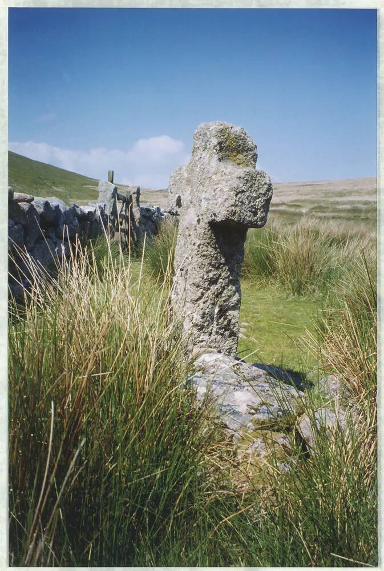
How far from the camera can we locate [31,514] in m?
1.39

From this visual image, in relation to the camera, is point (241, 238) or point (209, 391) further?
point (241, 238)

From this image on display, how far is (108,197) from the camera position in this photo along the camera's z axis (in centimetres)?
982

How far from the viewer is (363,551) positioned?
4.88 ft

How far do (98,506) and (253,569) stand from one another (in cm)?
58

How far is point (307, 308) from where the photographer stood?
20.2ft

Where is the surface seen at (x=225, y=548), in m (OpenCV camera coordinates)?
(0.13, 0.98, 1.62)

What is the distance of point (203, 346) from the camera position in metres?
2.99

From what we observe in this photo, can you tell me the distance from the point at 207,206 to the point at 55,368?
147 cm

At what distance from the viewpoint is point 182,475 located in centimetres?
176

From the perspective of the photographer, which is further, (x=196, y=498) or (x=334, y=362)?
(x=334, y=362)

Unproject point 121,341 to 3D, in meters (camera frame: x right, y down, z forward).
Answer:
(-0.33, 0.26, 2.02)

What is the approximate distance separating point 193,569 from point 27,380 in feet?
2.90

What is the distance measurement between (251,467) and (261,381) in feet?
2.44

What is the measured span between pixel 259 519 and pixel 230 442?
1.64ft

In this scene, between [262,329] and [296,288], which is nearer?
[262,329]

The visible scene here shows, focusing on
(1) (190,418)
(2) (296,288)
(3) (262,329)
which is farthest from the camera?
(2) (296,288)

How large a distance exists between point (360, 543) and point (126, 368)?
108 cm

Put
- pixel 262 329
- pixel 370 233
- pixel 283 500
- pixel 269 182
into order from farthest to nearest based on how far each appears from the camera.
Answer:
pixel 370 233
pixel 262 329
pixel 269 182
pixel 283 500

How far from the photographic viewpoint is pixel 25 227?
5.57 metres

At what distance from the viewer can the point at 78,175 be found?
156 ft

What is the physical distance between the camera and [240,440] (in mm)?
2273

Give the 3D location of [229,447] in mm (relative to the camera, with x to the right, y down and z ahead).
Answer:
(187, 805, 2164)
